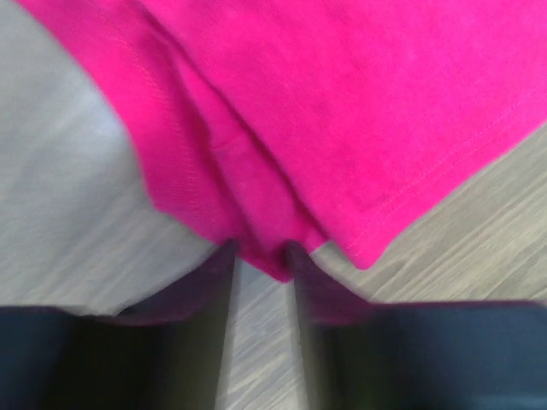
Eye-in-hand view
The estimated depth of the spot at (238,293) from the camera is 0.17 meters.
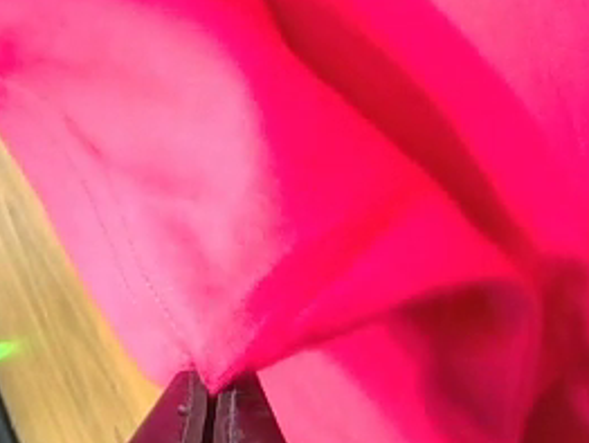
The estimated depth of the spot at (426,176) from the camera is 0.16 meters.
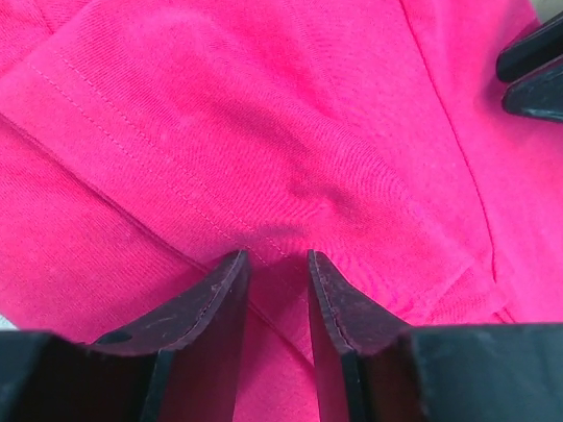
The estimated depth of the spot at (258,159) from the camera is 0.15 meters.
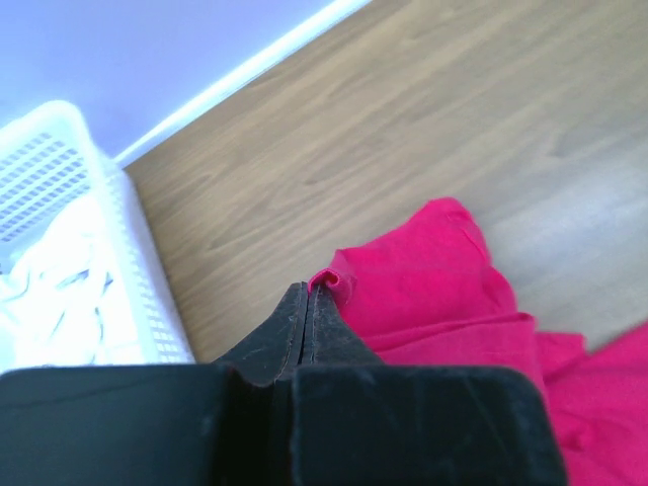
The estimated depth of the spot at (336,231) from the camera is 0.38 meters.
